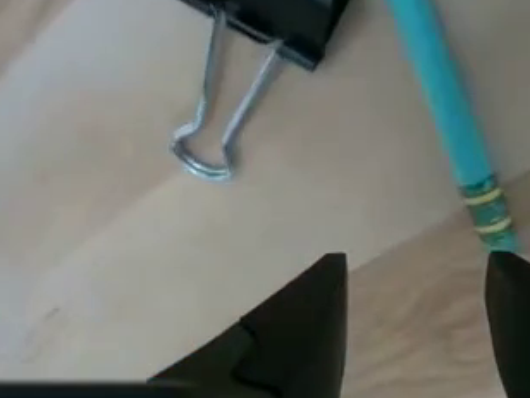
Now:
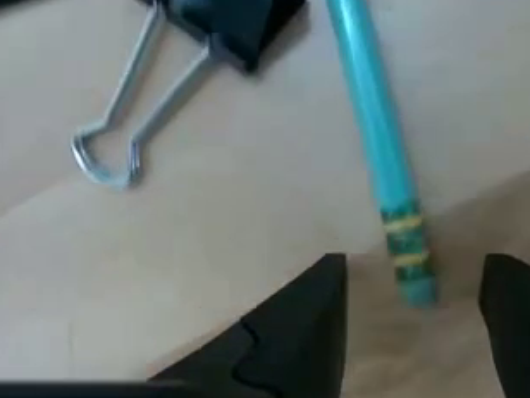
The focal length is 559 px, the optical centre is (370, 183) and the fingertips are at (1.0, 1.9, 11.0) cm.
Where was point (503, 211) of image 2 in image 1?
out of view
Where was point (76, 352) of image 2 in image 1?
[209, 323]
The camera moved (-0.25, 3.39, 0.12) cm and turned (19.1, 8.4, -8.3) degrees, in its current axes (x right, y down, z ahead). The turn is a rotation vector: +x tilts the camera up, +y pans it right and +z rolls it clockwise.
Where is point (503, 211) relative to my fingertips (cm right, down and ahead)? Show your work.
In image 1: out of view, so can't triangulate
Depth: about 11.1 cm
Right of the camera = (x - centre x) * depth / focal length = (503 - 370) * 11.1 / 559 = 2.6 cm
Down from the camera = (y - centre y) * depth / focal length = (211 - 183) * 11.1 / 559 = 0.6 cm
From the fingertips = (right, down, depth) - fingertips = (2.6, 0.6, 11.1) - (1.0, 1.9, 11.0) = (1.6, -1.3, 0.1) cm
Between the fingers? maybe
